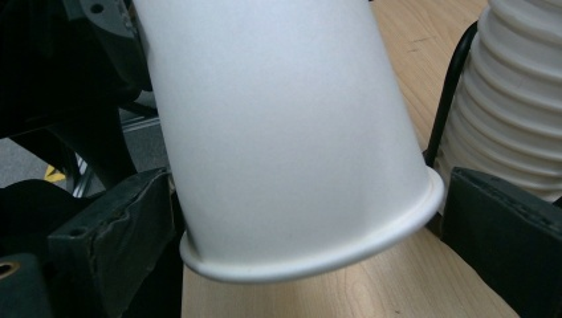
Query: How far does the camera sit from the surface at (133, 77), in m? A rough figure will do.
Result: 0.08 m
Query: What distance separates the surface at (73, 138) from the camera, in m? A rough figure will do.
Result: 0.39 m
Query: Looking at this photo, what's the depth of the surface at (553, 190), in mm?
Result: 144 mm
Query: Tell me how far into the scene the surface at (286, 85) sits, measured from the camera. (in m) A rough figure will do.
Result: 0.07 m
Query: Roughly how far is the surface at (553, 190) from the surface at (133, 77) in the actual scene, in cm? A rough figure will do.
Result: 19 cm
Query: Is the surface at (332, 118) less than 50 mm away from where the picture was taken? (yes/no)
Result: no
